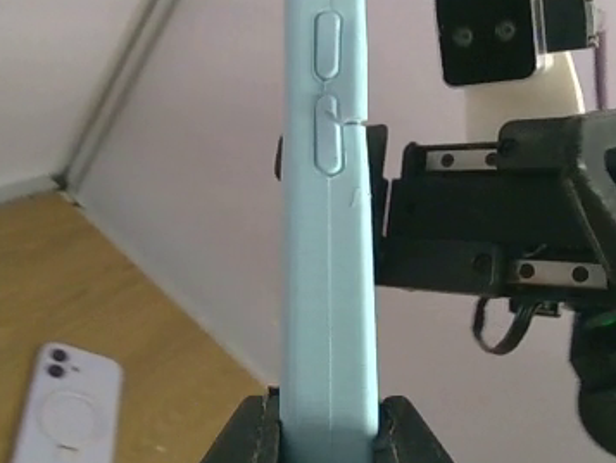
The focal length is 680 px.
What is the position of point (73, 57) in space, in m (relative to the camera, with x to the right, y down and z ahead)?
(-0.249, -0.185, 0.715)

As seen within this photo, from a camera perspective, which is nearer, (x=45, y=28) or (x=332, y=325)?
(x=332, y=325)

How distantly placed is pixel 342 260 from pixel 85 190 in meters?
0.834

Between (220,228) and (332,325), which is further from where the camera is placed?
(220,228)

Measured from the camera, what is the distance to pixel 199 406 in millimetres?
681

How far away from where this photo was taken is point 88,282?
72.3cm

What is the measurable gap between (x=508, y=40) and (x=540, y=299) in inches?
4.02

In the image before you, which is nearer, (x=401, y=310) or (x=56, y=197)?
(x=401, y=310)

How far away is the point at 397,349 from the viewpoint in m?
0.750

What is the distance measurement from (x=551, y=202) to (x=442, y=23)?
87 mm

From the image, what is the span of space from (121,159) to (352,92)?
77.7cm

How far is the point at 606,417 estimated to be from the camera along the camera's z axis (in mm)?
312

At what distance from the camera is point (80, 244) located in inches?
29.91

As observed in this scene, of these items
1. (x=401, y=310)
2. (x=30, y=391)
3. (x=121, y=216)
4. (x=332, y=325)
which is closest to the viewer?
(x=332, y=325)

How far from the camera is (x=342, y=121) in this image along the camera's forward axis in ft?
0.303

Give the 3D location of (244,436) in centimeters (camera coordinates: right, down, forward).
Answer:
(-0.7, 2.3, 7.8)

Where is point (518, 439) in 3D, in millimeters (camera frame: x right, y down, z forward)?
(223, 220, 722)

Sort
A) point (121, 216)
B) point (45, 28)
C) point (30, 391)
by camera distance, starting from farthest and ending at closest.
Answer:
point (121, 216) → point (45, 28) → point (30, 391)

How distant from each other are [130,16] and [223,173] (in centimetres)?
20.3

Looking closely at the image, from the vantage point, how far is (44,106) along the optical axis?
2.398 ft

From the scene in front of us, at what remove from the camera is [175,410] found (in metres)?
0.660

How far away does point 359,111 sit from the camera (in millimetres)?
93

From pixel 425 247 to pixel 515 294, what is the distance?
0.128ft
